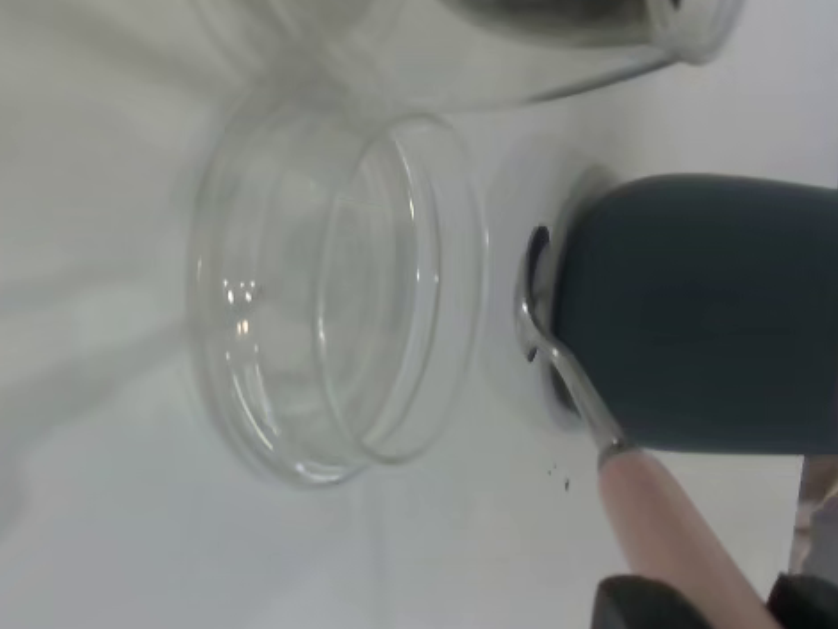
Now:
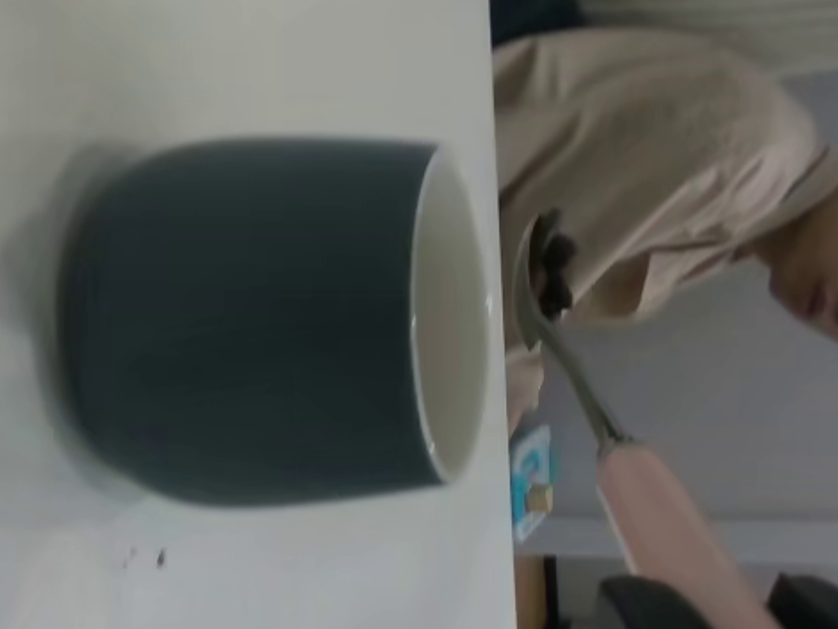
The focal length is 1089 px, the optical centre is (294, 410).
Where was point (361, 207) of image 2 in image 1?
[826, 221]
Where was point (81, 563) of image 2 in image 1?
[528, 458]
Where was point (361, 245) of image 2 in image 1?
[824, 245]
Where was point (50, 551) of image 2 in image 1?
[517, 437]
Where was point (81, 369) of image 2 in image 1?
[570, 311]
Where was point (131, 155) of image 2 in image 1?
[614, 181]
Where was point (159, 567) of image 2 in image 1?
[565, 490]
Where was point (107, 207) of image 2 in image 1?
[613, 202]
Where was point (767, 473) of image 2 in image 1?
out of view
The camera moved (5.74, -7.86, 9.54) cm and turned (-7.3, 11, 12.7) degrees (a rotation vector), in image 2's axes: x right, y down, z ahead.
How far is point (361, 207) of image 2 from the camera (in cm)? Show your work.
In image 1: (826, 221)
Lens distortion: small
Without the rotation = (826, 221) rotated by (7.3, -11, -12.7) degrees = (536, 5)
Shift in y = 5 − 207 = -202 px
Pixels from centre = 5 − 410 = -405 px
Depth = (focal length × move down − pixels from centre × move ahead) / shift = (1089 × (-7.86) − (-405) × 9.54) / (-202) = (-8559.54 − (-3863.7)) / (-202) = -4695.84 / (-202) = 23.2 cm
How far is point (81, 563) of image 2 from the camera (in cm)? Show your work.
In image 1: (528, 458)
Lens distortion: small
Without the rotation = (528, 458) rotated by (7.3, -11, -12.7) degrees = (307, 291)
Shift in y = 291 − 563 = -272 px
Pixels from centre = 291 − 410 = -119 px
Depth = (focal length × move down − pixels from centre × move ahead) / shift = (1089 × (-7.86) − (-119) × 9.54) / (-272) = (-8559.54 − (-1135.26)) / (-272) = -7424.28 / (-272) = 27.3 cm
